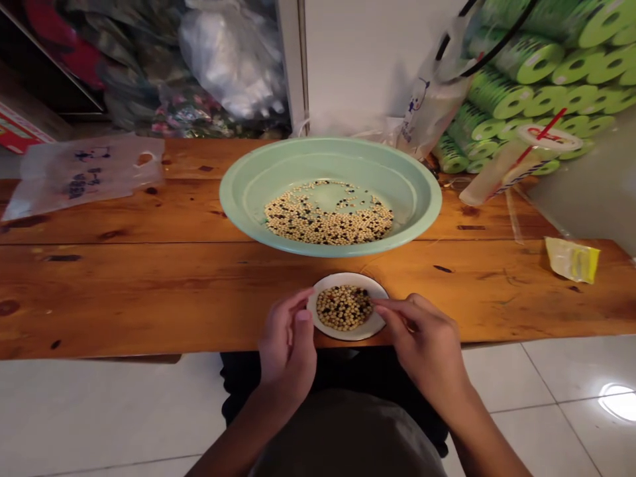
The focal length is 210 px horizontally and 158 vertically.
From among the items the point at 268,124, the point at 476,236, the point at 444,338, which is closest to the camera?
the point at 444,338

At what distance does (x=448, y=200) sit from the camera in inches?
17.87

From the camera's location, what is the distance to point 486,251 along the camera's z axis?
377mm

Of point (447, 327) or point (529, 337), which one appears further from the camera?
point (529, 337)

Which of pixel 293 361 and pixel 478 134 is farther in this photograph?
pixel 478 134

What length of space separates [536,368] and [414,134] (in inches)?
39.41

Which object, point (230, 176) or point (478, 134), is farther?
point (478, 134)

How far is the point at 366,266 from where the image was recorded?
356mm

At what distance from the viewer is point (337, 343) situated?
28.9cm

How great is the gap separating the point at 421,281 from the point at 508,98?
0.425 metres

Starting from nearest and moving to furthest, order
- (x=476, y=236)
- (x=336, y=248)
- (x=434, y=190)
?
(x=336, y=248) → (x=434, y=190) → (x=476, y=236)

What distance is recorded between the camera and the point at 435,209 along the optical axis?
0.994 ft

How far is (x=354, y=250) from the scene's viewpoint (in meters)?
0.263

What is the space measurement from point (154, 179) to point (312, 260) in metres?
0.429

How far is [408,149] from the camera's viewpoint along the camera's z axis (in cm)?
50.6

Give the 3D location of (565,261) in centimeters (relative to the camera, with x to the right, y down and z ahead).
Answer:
(45.5, 5.5, 35.7)

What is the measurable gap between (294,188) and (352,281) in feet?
0.996

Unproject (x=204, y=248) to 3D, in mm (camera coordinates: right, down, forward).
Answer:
(-201, 25, 386)

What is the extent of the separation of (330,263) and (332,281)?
0.061 metres

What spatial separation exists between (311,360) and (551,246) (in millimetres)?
510

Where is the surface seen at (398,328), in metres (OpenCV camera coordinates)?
(0.081, 0.120, 0.204)

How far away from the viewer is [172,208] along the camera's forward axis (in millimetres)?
445

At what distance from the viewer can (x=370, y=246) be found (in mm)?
266
